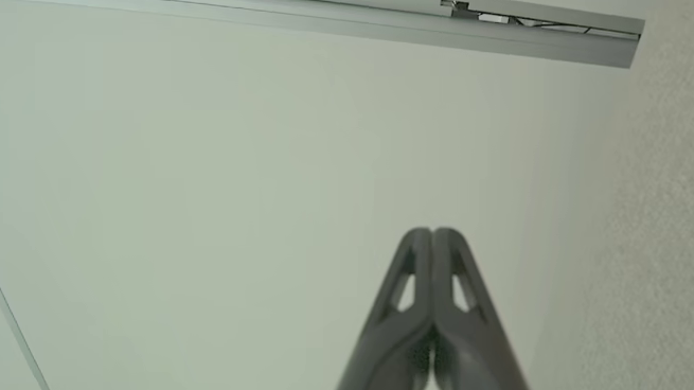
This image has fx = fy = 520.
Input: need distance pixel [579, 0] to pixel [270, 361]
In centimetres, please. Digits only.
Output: 87.0
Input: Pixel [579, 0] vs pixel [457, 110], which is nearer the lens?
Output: pixel [579, 0]
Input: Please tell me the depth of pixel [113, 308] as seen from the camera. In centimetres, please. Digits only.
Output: 106.4
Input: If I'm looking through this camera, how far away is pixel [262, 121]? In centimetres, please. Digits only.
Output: 78.8
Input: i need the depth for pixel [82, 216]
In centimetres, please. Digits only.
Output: 94.3
